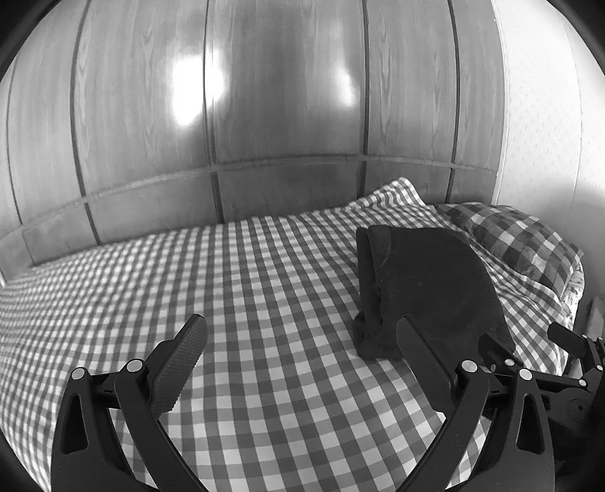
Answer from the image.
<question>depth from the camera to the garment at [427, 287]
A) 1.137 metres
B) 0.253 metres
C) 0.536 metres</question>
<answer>B) 0.253 metres</answer>
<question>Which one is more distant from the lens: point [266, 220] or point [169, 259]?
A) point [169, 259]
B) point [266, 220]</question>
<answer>B) point [266, 220]</answer>
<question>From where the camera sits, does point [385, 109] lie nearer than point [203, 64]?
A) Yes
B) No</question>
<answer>B) No</answer>
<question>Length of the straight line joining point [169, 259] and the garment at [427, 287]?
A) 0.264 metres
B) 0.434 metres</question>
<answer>B) 0.434 metres</answer>
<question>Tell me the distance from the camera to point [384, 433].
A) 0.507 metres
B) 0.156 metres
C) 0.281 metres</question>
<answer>B) 0.156 metres</answer>
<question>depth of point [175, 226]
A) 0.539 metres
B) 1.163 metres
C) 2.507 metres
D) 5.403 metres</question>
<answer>A) 0.539 metres</answer>
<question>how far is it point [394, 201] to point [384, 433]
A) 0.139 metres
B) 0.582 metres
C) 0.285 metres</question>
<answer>B) 0.582 metres</answer>
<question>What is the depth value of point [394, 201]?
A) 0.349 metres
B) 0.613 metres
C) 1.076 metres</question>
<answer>B) 0.613 metres</answer>
